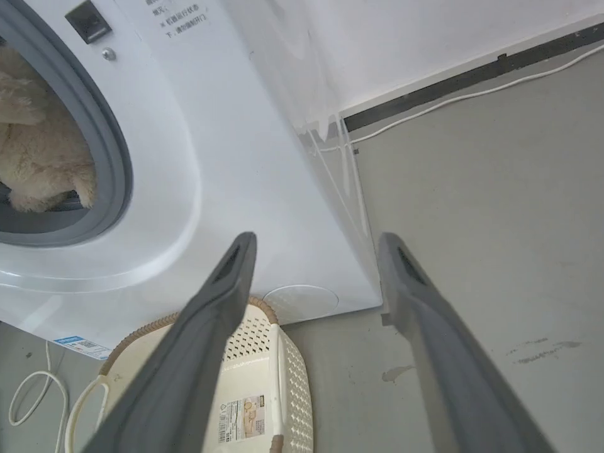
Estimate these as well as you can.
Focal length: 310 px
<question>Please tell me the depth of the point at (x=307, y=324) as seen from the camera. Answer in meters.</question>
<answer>In this image, the depth of the point at (x=307, y=324) is roughly 0.530 m.</answer>
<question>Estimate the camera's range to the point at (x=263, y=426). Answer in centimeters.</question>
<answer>Relative to the camera, the point at (x=263, y=426) sits at a depth of 45.3 cm.</answer>
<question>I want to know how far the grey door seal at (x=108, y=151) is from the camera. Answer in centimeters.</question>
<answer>Seen from the camera, the grey door seal at (x=108, y=151) lies at a depth of 28.2 cm.</answer>
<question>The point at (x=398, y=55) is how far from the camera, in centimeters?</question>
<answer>The point at (x=398, y=55) appears at a camera distance of 69.7 cm.</answer>
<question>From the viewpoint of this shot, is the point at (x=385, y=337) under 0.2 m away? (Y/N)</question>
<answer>N</answer>
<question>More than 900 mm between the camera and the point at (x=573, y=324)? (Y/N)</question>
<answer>N</answer>
